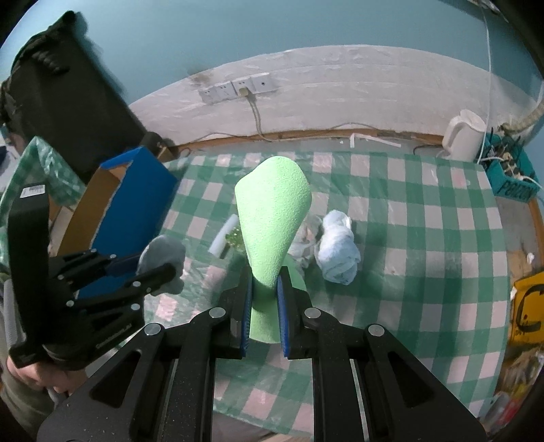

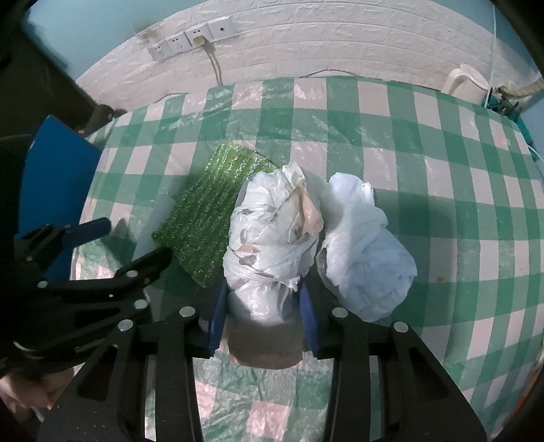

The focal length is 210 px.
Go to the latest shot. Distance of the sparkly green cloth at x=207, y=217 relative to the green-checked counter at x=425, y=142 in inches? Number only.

7.8

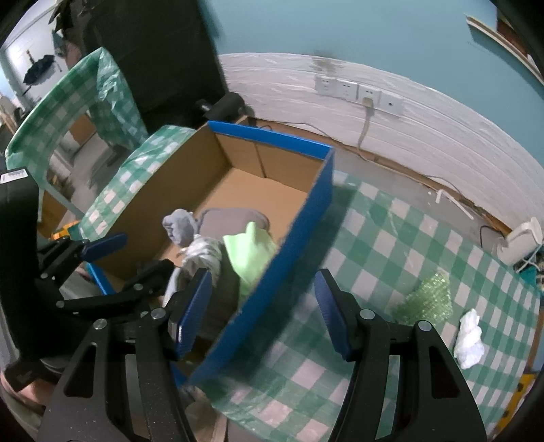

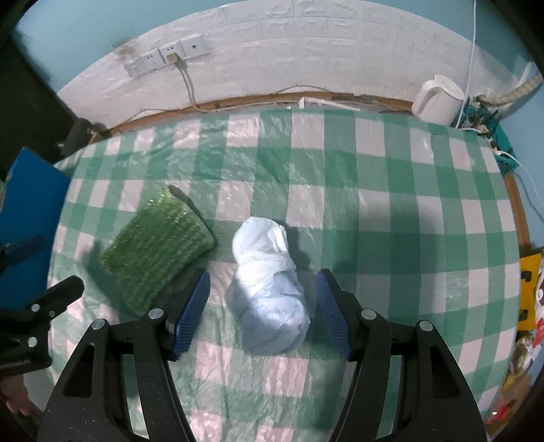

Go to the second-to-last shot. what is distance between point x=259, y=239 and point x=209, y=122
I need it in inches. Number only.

8.6

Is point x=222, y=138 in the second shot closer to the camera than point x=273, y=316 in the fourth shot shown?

Nope

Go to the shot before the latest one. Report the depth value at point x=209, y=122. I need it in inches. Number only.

12.7

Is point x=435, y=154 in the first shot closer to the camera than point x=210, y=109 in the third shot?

Yep

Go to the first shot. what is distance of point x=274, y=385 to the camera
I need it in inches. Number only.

7.3

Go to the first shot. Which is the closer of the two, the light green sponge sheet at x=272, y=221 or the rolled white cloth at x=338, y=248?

light green sponge sheet

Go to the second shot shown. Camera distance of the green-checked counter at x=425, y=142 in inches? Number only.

5.3

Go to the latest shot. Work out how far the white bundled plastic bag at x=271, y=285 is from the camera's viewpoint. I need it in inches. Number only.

4.5

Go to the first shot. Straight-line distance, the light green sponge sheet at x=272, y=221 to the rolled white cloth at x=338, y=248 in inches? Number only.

5.3

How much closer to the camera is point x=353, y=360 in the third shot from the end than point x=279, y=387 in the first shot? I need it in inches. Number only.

5.2

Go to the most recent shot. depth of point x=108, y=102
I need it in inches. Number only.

25.3

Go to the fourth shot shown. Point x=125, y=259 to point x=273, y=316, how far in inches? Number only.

5.7

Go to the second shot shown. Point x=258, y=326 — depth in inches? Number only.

3.7

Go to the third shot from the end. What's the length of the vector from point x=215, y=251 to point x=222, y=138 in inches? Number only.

4.0

